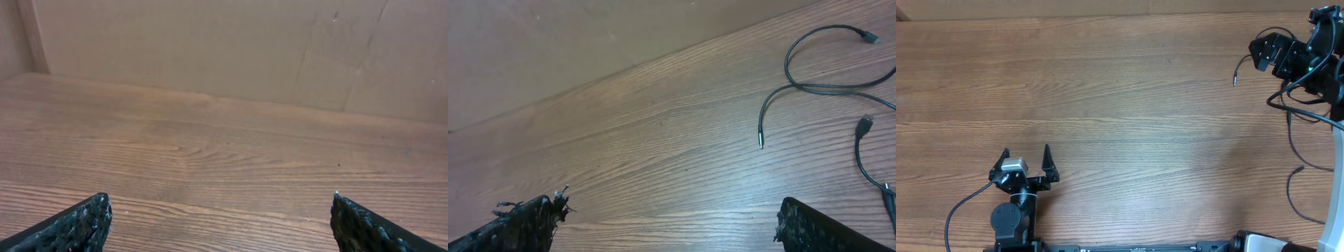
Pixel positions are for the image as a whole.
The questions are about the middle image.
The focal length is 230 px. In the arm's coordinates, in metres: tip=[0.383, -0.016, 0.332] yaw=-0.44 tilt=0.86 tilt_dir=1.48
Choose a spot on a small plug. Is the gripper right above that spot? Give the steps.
Small plug: pixel (866, 123)
Going straight down, the gripper lands at: (742, 210)
Error right in the picture ≈ 0.207 m
Error up in the picture ≈ 0.134 m
Picture right, in the arm's axes = (cos(yaw), sin(yaw)) = (cos(-0.44), sin(-0.44)) = (0.905, -0.426)
Picture up, in the arm's axes = (-sin(yaw), cos(yaw)) = (0.426, 0.905)
Move = error right × picture right + error up × picture up = 0.207 × (0.905, -0.426) + 0.134 × (0.426, 0.905) = (0.244, 0.033) m
New position = tip + move = (0.383, -0.016) + (0.244, 0.033) = (0.627, 0.017) m
Distance to move = √(0.244² + 0.033²) = 0.246 m
Lined up (within 0.02 m)? 0.246 ≥ 0.02, so no
